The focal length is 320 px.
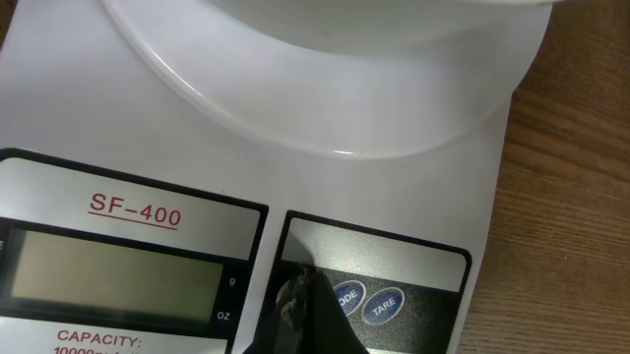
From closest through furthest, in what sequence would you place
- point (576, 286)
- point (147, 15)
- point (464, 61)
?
1. point (147, 15)
2. point (464, 61)
3. point (576, 286)

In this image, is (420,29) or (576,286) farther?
(576,286)

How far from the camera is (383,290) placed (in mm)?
105

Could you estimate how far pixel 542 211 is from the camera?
0.491 feet

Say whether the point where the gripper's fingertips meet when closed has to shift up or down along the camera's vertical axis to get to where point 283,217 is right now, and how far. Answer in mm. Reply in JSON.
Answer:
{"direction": "up", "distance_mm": 22}

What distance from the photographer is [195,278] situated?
9.1 cm

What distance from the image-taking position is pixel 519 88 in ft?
0.491

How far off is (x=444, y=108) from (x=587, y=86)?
0.122 meters

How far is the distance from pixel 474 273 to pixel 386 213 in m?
0.042

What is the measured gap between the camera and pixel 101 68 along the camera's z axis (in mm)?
82

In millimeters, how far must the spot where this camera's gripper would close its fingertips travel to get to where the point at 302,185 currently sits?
32

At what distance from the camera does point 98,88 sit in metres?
0.082

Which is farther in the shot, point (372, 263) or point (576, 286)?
point (576, 286)

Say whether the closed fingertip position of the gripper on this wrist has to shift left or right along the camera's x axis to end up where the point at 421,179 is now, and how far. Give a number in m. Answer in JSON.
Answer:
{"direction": "right", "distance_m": 0.036}

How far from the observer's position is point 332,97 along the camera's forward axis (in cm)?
8.7

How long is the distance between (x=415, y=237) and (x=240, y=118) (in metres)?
0.068

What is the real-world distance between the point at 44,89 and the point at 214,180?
0.047m

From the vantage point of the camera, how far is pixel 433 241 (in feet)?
0.355

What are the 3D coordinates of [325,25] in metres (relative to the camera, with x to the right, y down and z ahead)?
(0.002, -0.039, 0.081)

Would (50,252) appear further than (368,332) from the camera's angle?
No

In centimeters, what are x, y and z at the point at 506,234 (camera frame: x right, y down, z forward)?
(8.6, 2.6, 14.3)

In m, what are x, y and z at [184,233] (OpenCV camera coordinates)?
(-0.037, 0.016, 0.089)

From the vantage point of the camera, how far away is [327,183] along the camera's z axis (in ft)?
0.322

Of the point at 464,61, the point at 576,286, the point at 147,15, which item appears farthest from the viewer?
the point at 576,286

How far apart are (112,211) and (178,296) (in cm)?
2.9

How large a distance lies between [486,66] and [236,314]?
0.354ft

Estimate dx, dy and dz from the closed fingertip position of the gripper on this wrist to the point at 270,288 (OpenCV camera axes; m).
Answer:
(-0.013, 0.000, 0.001)
